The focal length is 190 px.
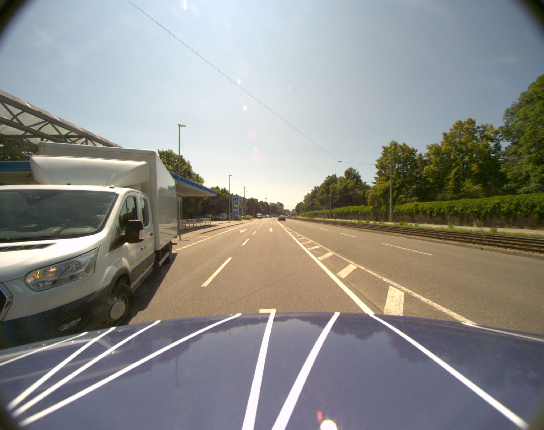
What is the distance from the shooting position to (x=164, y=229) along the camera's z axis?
6036 mm

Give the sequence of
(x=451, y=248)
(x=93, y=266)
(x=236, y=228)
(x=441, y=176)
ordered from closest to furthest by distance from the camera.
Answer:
(x=93, y=266)
(x=451, y=248)
(x=236, y=228)
(x=441, y=176)

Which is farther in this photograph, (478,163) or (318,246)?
(478,163)

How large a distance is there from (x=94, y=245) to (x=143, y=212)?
2.11 metres

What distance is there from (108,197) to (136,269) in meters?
1.36

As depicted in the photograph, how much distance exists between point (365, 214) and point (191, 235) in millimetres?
36736

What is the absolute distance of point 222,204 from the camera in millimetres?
61081

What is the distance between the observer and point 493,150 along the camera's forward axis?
27.3 metres

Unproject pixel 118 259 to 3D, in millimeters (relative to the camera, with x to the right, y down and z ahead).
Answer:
(-2301, 628, 2841)

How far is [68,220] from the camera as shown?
11.3 feet

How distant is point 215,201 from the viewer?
195ft

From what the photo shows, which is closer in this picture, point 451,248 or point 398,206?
point 451,248

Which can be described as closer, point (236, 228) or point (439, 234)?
point (439, 234)

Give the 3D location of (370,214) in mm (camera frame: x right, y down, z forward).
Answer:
(20216, -456, 39416)

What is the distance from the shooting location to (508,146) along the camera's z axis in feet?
84.4

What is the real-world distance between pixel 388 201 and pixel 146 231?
37.3 metres

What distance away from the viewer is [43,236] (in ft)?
10.6

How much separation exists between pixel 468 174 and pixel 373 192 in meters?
13.0

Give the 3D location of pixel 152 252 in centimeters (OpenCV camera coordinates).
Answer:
(-297, 86, 469)

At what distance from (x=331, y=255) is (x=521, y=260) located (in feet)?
21.2

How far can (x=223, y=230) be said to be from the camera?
22822mm

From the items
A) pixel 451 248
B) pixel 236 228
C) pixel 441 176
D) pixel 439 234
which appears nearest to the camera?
pixel 451 248

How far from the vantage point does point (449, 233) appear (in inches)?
624
